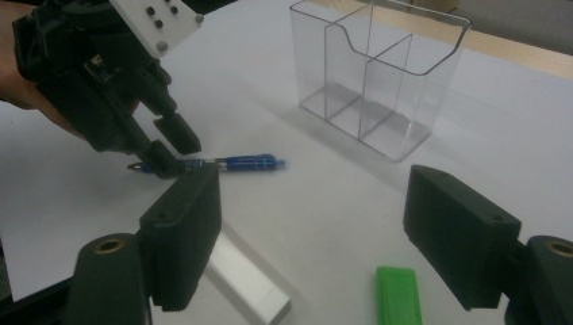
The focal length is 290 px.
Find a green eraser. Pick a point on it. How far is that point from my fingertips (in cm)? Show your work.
Where the fingertips would meet: at (309, 185), depth ≈ 11.2 cm
Green eraser: at (397, 295), depth ≈ 16.9 cm
Ahead = object depth - fingertip depth = 16.9 - 11.2 = 5.7 cm
Right of the fingertips ≈ 5.6 cm
Down from the fingertips ≈ 6.8 cm
Total distance = √(ahead² + right² + down²) = √(5.7² + 5.6² + 6.8²) = 10.5 cm
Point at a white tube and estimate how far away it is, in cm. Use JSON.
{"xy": [246, 278], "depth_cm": 17.9}
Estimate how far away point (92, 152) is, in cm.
29.6
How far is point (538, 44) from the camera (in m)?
1.565
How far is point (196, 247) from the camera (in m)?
0.075
